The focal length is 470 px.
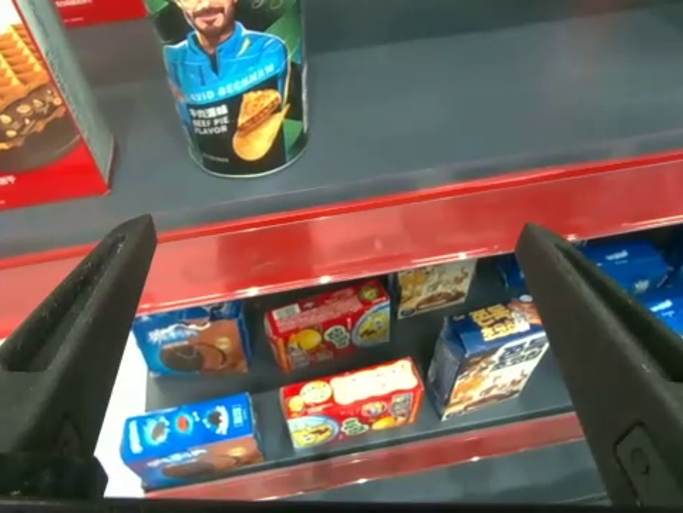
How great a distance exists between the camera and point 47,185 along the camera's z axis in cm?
20.8

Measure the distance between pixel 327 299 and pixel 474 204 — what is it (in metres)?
0.33

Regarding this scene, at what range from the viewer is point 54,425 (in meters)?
0.07

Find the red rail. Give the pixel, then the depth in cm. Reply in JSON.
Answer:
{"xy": [641, 164], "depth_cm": 24.2}

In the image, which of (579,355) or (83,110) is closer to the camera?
(579,355)

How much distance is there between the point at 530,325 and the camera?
1.469 feet

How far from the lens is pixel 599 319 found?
0.10 meters

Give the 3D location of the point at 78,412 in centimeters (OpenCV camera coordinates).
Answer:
(-4.8, 2.9, 8.0)

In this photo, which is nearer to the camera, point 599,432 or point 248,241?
point 599,432

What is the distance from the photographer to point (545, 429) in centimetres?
55.1

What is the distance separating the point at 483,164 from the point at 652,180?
87 mm

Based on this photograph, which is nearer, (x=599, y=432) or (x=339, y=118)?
(x=599, y=432)

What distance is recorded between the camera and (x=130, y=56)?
0.31 m

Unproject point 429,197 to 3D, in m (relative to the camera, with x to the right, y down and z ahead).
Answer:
(0.041, -0.028, 0.226)

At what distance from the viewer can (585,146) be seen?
244 mm

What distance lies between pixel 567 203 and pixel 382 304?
1.031 ft

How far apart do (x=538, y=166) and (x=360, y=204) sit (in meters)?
0.09

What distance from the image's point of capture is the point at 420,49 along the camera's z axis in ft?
1.02
